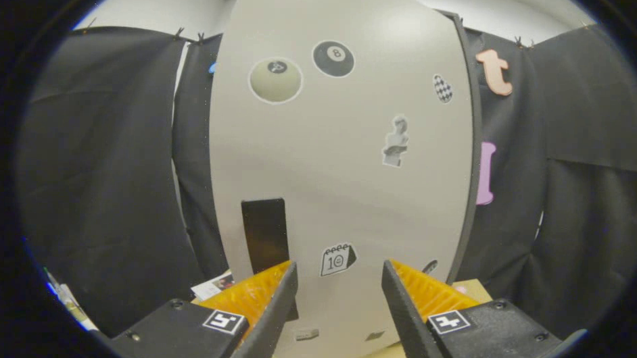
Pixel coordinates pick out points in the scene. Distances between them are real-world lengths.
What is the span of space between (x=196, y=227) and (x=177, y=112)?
66.2 centimetres

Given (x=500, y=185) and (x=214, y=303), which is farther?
(x=500, y=185)

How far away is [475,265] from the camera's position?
839 mm

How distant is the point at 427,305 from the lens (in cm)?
8.6

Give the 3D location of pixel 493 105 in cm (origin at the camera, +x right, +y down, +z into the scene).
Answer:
(75.9, -38.3, 70.0)

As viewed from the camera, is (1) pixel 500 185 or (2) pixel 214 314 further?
(1) pixel 500 185

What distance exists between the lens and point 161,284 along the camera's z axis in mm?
747

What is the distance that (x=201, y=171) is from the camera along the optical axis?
0.92 meters

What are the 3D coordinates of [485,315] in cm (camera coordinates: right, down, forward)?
(7.2, 6.9, 5.7)

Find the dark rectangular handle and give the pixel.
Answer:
(264,233)

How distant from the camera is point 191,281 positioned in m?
0.90

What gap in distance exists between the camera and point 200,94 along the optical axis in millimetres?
914

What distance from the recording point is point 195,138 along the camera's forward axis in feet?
3.00

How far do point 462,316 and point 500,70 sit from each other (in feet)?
3.91

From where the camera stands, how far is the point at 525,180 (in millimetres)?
710

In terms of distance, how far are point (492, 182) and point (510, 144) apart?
8.88 inches

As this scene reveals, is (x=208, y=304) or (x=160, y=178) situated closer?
(x=208, y=304)

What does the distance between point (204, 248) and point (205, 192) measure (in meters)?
0.34

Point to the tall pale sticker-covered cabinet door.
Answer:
(342, 155)
